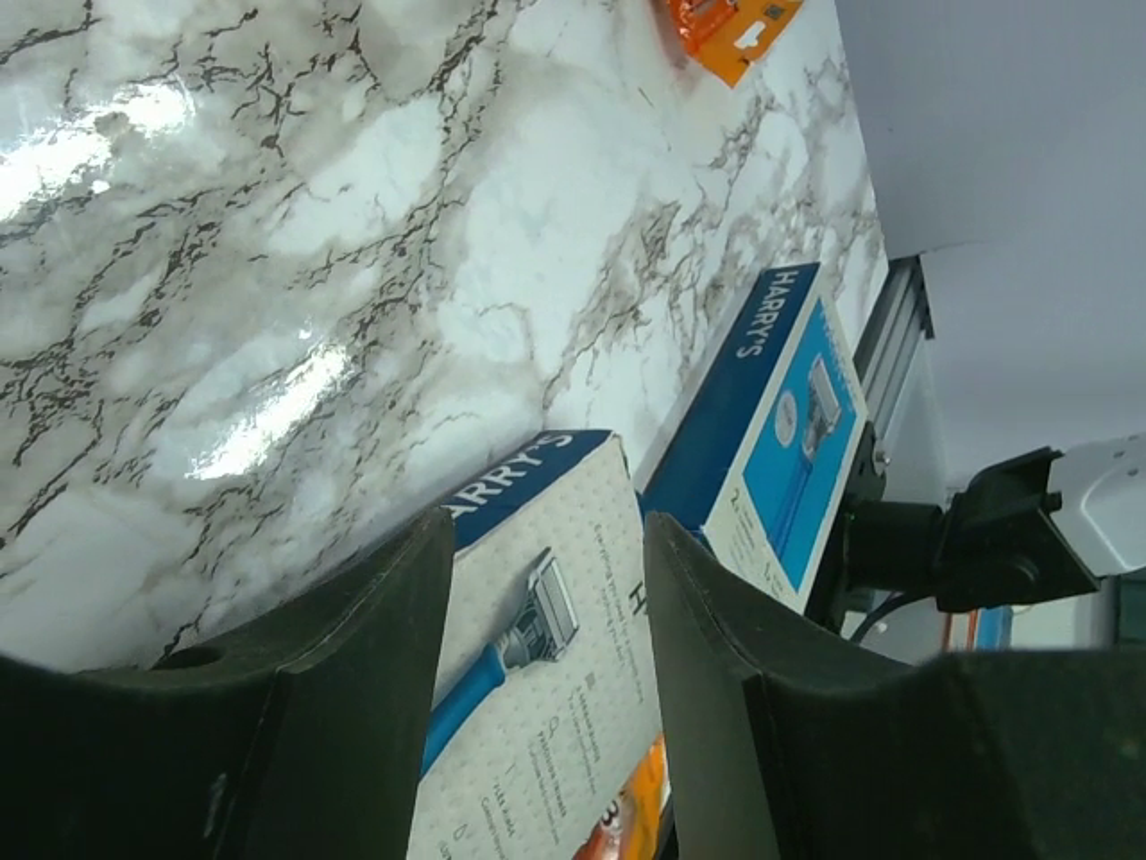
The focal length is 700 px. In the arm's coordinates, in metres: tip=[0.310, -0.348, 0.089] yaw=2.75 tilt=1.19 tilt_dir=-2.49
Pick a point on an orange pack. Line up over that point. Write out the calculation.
Orange pack: pixel (726, 34)
Going straight down, the gripper lands at: (353, 515)
Gap right in the picture ≈ 0.166 m
Gap up in the picture ≈ 0.208 m
Picture right, in the arm's axes = (cos(yaw), sin(yaw)) = (cos(2.75), sin(2.75)) = (-0.924, 0.382)
Picture up, in the arm's axes = (-sin(yaw), cos(yaw)) = (-0.382, -0.924)
Move = gap right * picture right + gap up * picture up = 0.166 * (-0.924, 0.382) + 0.208 * (-0.382, -0.924) = (-0.233, -0.129) m
Goal = tip + move = (0.310, -0.348) + (-0.233, -0.129) = (0.077, -0.477) m
Distance to move = sqrt((-0.233)^2 + (-0.129)^2) = 0.266 m
Lined up already (within 0.02 m)? 0.266 >= 0.02, so no
